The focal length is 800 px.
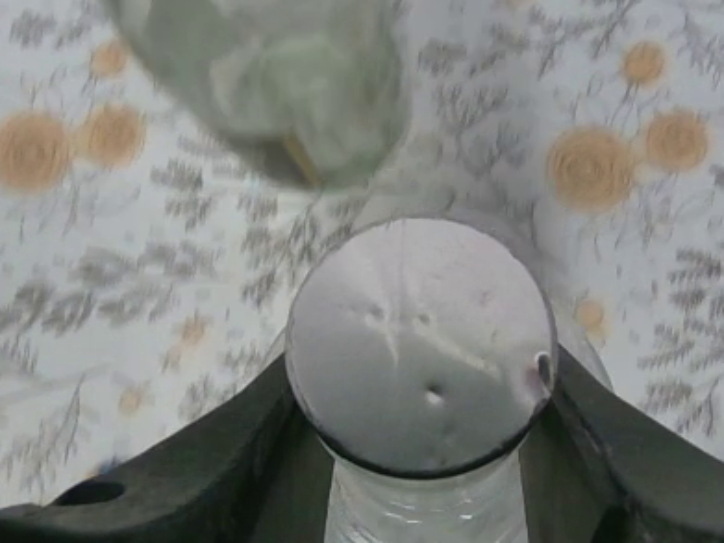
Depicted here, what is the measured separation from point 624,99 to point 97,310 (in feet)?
0.85

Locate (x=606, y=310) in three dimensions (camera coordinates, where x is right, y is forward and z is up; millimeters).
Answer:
(107, 344, -17)

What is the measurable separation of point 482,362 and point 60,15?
0.37 metres

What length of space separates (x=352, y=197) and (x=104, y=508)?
0.30 m

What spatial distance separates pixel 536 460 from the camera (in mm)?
112

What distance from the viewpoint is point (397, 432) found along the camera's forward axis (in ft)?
0.30

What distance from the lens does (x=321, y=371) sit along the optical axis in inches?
3.89

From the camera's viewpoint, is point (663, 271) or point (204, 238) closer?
point (663, 271)

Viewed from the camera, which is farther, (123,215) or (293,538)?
(123,215)

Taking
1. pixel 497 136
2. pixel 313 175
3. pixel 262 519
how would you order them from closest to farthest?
pixel 262 519 < pixel 313 175 < pixel 497 136

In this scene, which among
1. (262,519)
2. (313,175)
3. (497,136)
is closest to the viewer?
(262,519)

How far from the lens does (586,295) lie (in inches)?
13.63

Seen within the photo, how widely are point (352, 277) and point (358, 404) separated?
0.02 m

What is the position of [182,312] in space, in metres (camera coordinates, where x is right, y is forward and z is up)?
(-0.080, 0.371, -0.018)

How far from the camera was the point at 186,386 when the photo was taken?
1.202ft

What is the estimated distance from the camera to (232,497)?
78 millimetres

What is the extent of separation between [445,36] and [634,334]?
0.16 m

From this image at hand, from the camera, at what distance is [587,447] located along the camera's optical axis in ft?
0.28

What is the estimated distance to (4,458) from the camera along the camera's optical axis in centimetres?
37.4

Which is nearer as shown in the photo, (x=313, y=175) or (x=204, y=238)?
(x=313, y=175)

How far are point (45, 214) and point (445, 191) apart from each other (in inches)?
7.38

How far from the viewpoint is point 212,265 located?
0.37 metres

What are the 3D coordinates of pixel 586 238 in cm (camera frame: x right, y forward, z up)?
(10.0, 34.9, 1.5)
